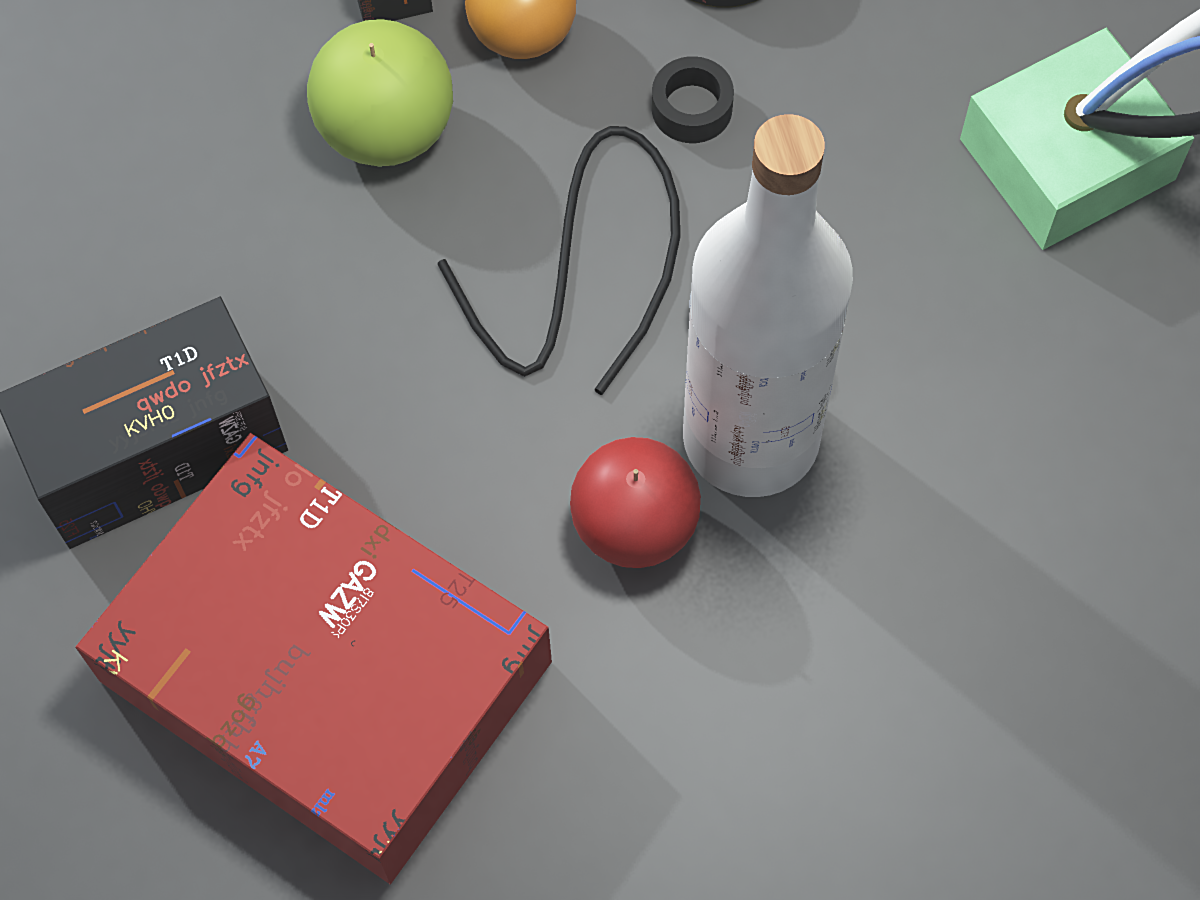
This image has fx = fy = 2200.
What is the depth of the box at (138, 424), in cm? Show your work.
True span ≈ 12.8 cm
Edges: (27, 474), (257, 371)
Span in the image = √((257 - 27)² + (474 - 371)²) = 252 px
Distance = focal length × true span / span in the image = 2200 × 12.8 / 252 = 111.7 cm
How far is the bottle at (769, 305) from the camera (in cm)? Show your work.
True span ≈ 7.4 cm
Edges: (691, 290), (844, 320)
Span in the image = √((844 - 691)² + (320 - 290)²) = 156 px
Distance = focal length × true span / span in the image = 2200 × 7.4 / 156 = 104.4 cm
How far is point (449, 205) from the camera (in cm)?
127.2
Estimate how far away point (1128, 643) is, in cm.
116.1
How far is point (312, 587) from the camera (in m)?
1.116
